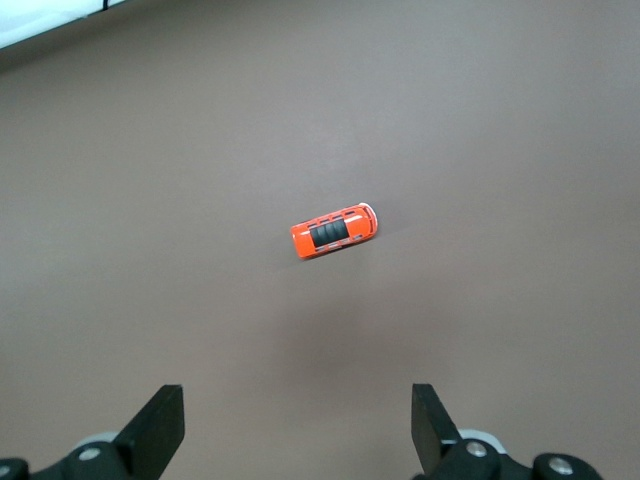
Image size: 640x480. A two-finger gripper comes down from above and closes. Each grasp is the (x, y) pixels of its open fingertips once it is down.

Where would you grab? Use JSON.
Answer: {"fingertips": [[328, 206], [343, 251]]}

